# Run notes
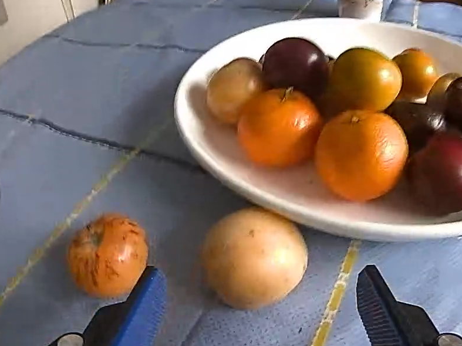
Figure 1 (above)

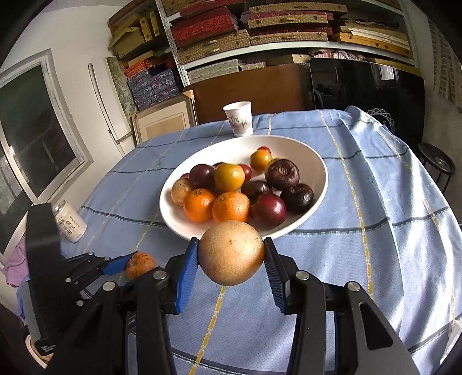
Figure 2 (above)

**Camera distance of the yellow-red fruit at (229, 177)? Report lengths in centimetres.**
21.7 cm

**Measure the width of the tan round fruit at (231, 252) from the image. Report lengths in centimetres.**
4.3 cm

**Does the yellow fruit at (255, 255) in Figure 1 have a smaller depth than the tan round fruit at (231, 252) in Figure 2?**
no

